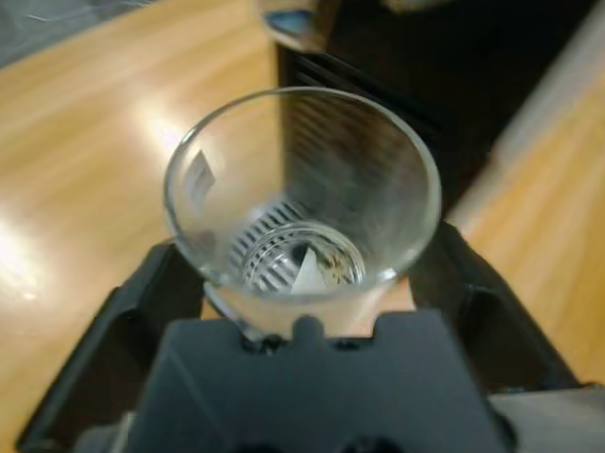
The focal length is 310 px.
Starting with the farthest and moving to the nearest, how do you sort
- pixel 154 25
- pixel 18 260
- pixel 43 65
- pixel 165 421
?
pixel 154 25 → pixel 43 65 → pixel 18 260 → pixel 165 421

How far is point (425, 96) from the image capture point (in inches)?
3.44

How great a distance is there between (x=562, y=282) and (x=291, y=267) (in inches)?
6.60

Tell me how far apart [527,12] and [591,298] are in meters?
0.193

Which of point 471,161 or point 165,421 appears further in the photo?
point 471,161

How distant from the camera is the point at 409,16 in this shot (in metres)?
0.077

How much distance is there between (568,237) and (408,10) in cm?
20.5

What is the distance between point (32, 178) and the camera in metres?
0.223

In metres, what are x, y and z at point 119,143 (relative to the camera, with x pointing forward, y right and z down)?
(0.245, -0.144, -0.065)

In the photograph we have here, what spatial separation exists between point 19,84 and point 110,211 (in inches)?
7.70

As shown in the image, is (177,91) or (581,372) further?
(177,91)

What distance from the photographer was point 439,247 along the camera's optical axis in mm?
91

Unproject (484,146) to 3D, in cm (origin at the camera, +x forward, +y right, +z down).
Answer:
(8.6, 5.0, -2.2)

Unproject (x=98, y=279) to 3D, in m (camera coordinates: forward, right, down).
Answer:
(0.180, -0.122, 0.032)

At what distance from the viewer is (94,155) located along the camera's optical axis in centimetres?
23.7

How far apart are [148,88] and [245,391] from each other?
0.310 m

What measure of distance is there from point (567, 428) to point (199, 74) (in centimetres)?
33.4

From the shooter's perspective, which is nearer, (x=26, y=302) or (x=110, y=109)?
(x=26, y=302)

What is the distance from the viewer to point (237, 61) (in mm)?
309

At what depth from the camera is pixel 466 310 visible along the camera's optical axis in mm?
77

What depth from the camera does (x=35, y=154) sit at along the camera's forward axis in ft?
0.777

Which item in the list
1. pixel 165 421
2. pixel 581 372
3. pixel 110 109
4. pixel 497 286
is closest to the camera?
pixel 165 421

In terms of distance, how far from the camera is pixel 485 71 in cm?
7.4
